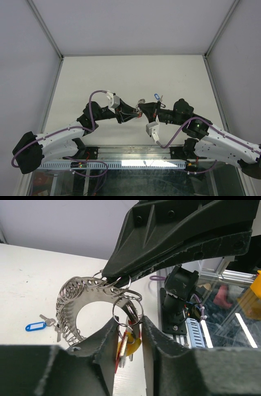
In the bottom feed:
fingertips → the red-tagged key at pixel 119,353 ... 3.5 cm
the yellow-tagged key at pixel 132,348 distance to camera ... 13.9 cm
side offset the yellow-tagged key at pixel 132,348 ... 0.2 cm to the right
